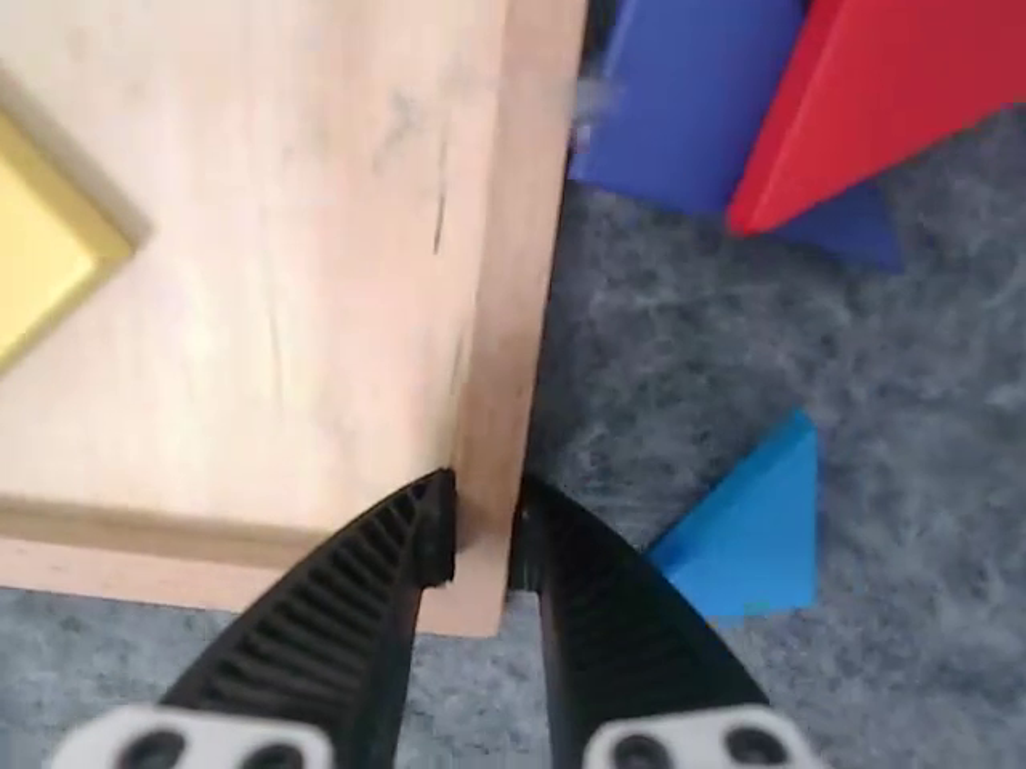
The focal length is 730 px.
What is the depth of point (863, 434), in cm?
12.0
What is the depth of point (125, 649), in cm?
14.2
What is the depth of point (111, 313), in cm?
12.5
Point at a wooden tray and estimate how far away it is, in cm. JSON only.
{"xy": [518, 241], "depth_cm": 10.8}
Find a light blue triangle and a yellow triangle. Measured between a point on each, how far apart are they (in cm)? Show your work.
Light blue triangle: pixel (744, 521), depth ≈ 11.8 cm
Yellow triangle: pixel (40, 241), depth ≈ 11.2 cm
Offset in the image plane ≈ 11.9 cm
Depth offset = 11.8 − 11.2 = 0.6 cm
Total distance = √(offset in the image plane² + depth offset²) = √(11.9² + 0.6²) = 11.9 cm
